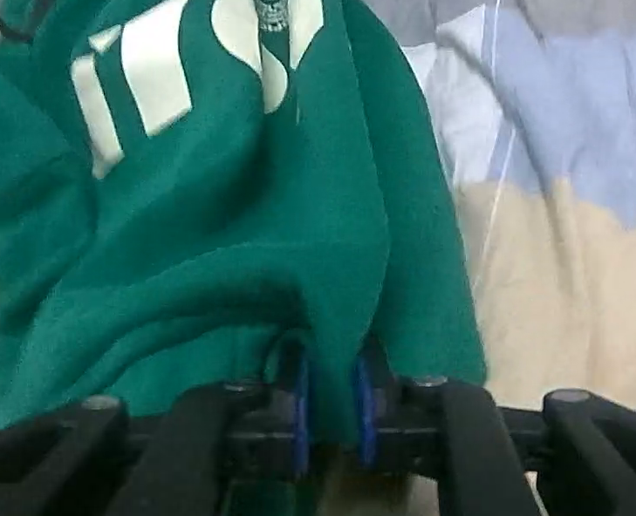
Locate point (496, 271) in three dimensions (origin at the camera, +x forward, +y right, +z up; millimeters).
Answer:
(266, 76, -6)

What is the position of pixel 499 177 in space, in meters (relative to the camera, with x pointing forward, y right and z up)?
(0.299, 0.087, 0.038)

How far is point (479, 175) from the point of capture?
31.0cm

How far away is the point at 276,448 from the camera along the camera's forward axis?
0.298 ft

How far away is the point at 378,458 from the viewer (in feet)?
0.307

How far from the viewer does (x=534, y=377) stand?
0.228 m

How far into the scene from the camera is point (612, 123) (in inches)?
12.26

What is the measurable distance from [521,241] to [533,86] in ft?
0.363

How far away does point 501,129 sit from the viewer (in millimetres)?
328

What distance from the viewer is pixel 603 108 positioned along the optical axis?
1.048 feet

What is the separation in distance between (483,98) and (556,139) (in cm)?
6.9

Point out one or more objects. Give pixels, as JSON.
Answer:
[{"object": "sweatshirt", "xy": [192, 151]}]

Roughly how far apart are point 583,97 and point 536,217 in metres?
0.098

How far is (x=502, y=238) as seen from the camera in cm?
27.4

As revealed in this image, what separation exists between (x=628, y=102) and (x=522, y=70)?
0.064m
